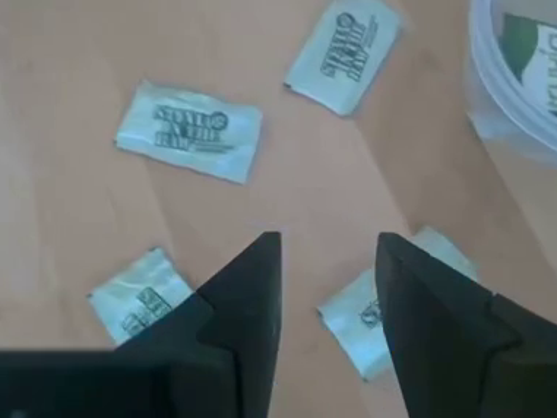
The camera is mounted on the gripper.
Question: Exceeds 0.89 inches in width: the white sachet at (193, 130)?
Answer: Yes.

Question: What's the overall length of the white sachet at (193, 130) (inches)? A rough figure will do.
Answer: 2 inches.

